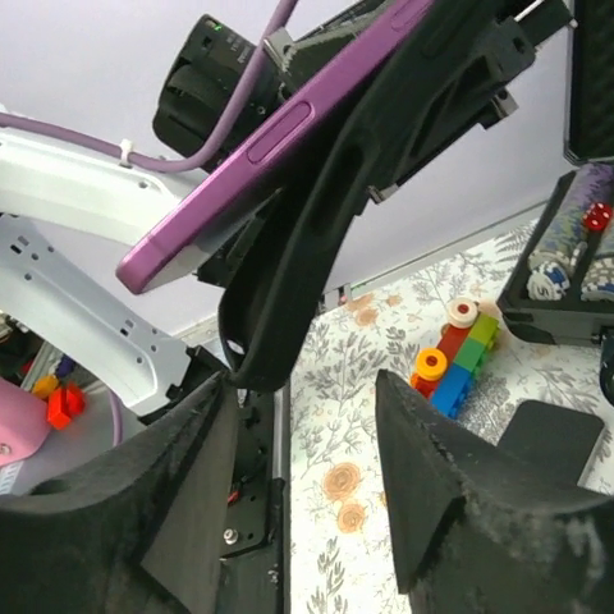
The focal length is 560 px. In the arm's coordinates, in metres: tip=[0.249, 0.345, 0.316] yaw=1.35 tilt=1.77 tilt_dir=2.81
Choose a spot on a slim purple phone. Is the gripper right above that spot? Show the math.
Slim purple phone: at (207, 210)
Where the gripper would land: below the picture
Error right in the picture ≈ 0.006 m
Error up in the picture ≈ 0.000 m
Picture right, in the arm's axes = (cos(yaw), sin(yaw)) = (cos(1.35), sin(1.35)) = (0.219, 0.976)
Picture up, in the arm's axes = (-sin(yaw), cos(yaw)) = (-0.976, 0.219)
Move = error right × picture right + error up × picture up = 0.006 × (0.219, 0.976) + 0.000 × (-0.976, 0.219) = (0.001, 0.006) m
New position = tip + move = (0.249, 0.345) + (0.001, 0.006) = (0.250, 0.351) m
Length of the move = √(0.001² + 0.006²) = 0.006 m
Lined up (within 0.02 m)? 0.006 < 0.02, so yes
